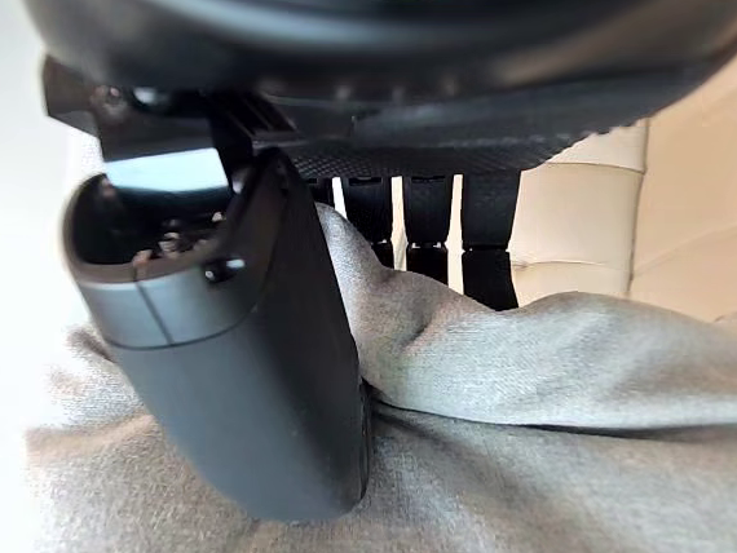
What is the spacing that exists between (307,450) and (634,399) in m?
0.068

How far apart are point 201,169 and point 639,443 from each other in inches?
3.88

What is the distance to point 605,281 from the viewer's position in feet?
1.998

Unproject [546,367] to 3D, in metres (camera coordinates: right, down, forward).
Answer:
(0.038, 0.019, 0.082)

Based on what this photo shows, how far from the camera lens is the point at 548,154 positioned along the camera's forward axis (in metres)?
0.071

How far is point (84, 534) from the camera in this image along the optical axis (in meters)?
0.072

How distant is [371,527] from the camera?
0.265ft

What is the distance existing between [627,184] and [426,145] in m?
0.715

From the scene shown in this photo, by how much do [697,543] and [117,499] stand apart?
10.9 centimetres

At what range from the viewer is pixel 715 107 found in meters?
0.471

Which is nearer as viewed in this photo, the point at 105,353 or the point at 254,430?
the point at 254,430

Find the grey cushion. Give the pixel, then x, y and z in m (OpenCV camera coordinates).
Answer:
[565, 402], at (0.043, 0.027, 0.083)

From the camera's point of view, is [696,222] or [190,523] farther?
[696,222]

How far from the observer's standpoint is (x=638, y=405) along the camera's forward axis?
0.263ft

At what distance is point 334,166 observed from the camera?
7.2 cm

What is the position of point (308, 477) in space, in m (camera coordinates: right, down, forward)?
(-0.010, 0.035, 0.068)

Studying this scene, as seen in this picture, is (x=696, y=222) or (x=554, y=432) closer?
(x=554, y=432)

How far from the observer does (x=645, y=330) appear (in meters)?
0.083
